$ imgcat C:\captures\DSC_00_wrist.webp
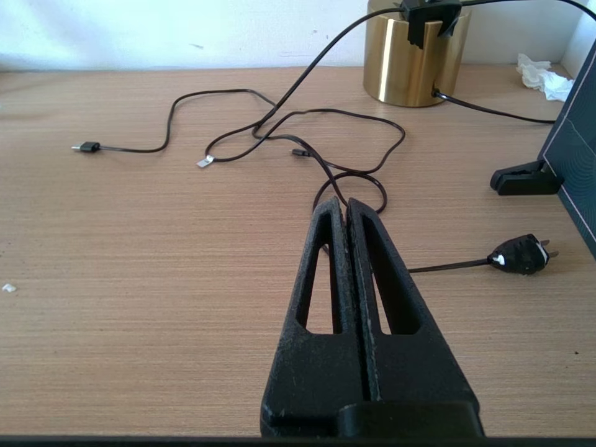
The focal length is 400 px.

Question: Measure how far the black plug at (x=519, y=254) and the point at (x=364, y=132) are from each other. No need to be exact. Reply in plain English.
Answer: Around 221 millimetres, point to point.

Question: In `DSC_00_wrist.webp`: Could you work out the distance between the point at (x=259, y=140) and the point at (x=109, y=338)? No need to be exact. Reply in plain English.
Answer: Close to 237 millimetres.

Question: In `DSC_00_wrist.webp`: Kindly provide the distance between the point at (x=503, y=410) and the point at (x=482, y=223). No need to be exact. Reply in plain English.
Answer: The distance is about 168 millimetres.

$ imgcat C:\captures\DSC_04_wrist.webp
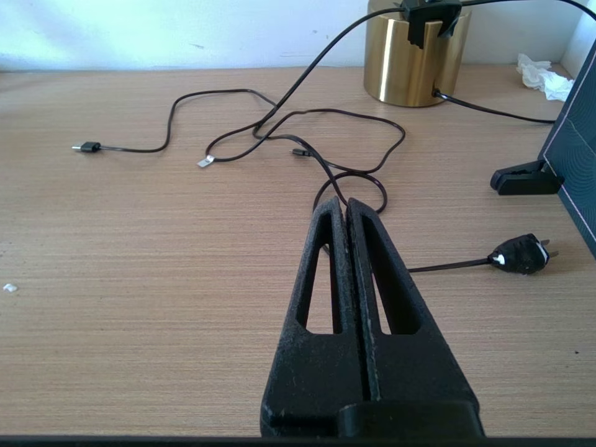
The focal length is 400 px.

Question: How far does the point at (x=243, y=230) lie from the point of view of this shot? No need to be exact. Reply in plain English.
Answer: About 366 millimetres.

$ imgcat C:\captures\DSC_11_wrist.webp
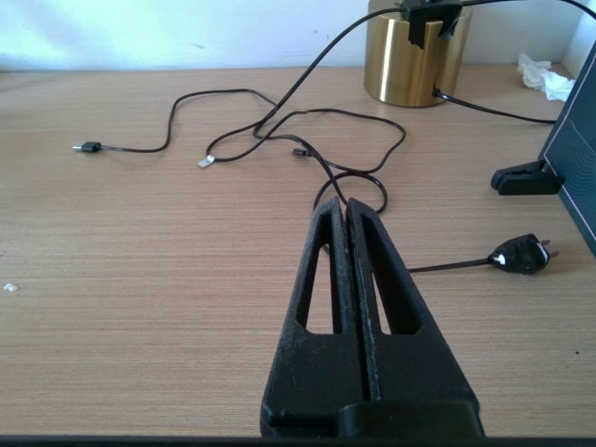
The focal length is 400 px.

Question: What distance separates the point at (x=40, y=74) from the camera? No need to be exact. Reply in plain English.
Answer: I'd estimate 585 millimetres.

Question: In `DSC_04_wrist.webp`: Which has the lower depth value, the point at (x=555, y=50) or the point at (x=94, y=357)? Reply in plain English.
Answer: The point at (x=94, y=357) is in front.

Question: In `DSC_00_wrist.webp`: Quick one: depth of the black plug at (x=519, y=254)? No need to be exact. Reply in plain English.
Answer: Roughly 316 millimetres.

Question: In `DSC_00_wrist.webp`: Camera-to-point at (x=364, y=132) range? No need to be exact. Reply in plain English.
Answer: About 461 millimetres.

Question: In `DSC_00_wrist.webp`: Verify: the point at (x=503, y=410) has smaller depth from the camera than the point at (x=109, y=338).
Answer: Yes.

